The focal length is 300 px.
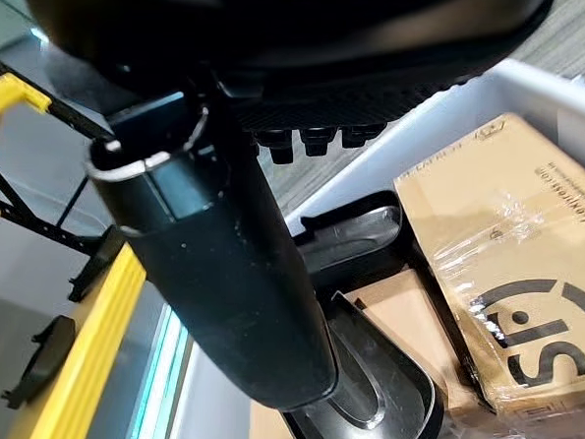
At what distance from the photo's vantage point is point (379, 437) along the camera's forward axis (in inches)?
10.02

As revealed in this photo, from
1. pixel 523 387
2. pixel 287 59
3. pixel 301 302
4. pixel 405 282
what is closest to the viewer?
pixel 287 59

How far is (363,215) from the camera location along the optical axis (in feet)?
1.299

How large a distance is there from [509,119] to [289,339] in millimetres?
317

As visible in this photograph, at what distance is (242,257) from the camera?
66 mm

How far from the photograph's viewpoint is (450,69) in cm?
5.7

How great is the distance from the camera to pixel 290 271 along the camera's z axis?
0.075m

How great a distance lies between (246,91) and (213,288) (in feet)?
0.139

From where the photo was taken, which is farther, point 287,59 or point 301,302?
point 301,302

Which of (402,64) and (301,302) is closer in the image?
(402,64)

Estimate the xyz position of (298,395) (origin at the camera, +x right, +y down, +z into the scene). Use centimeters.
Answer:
(0.2, 5.6, 9.2)

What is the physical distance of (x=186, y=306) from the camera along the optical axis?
0.068 m

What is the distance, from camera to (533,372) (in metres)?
0.182

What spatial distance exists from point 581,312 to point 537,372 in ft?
0.151

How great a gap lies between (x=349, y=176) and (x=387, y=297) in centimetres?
16.3

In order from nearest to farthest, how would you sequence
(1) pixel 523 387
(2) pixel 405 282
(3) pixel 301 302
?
(3) pixel 301 302 → (1) pixel 523 387 → (2) pixel 405 282

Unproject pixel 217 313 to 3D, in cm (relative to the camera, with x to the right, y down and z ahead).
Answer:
(-1.8, 2.2, 6.9)

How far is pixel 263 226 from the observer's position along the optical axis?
6.9cm

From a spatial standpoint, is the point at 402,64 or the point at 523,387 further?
the point at 523,387

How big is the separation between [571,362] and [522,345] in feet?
0.081

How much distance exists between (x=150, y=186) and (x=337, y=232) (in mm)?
362

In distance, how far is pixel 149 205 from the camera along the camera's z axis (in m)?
0.058

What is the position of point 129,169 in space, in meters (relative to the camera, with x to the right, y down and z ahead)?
(-0.030, -0.009, 0.055)
